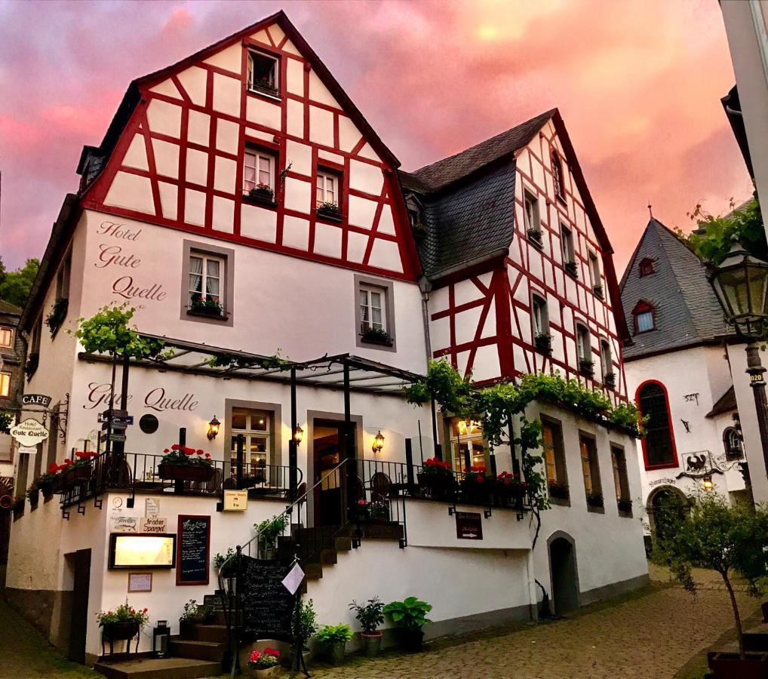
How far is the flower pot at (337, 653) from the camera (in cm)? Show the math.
Edge pixels: (336, 641), (336, 664)
Real size: about 32.0 cm
Size in the image = 664 - 641 = 23 px
Focal length: about 830 px
Distance from the camera = focal length * real size / size in the image = 830 * 32.0 / 23 = 1154.8 cm
